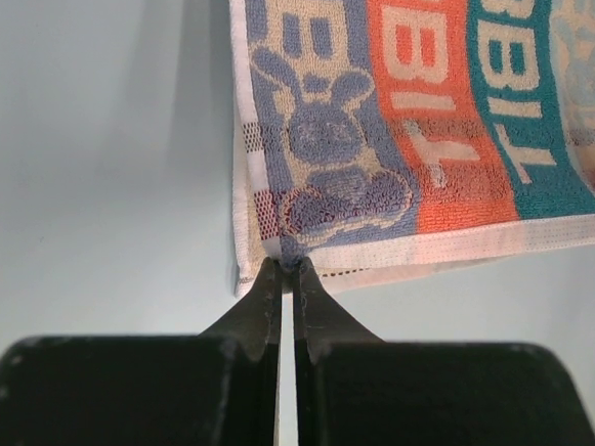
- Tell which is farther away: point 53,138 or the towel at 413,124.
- the towel at 413,124
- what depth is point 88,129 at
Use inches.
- 6.3in
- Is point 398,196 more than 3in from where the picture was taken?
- yes
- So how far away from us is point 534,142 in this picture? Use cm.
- 21.5cm
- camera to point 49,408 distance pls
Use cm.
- 3.1cm
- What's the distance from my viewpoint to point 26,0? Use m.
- 0.140m
